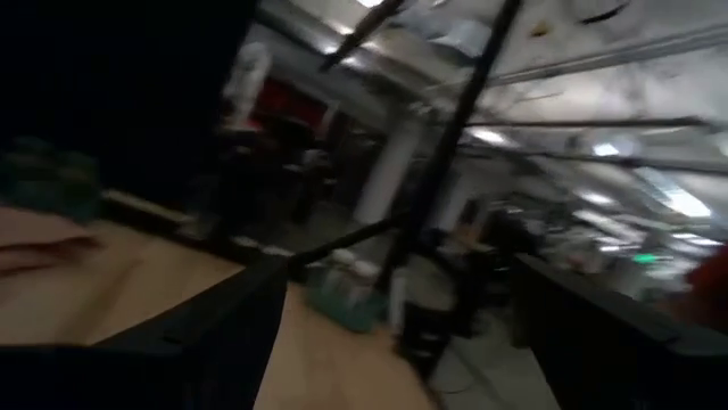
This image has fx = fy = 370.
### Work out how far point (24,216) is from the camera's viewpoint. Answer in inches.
18.8in.

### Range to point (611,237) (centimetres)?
445.6cm.

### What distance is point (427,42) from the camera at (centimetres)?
391.6cm.

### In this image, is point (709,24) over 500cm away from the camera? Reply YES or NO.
NO.

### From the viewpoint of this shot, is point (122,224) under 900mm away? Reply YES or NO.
YES.

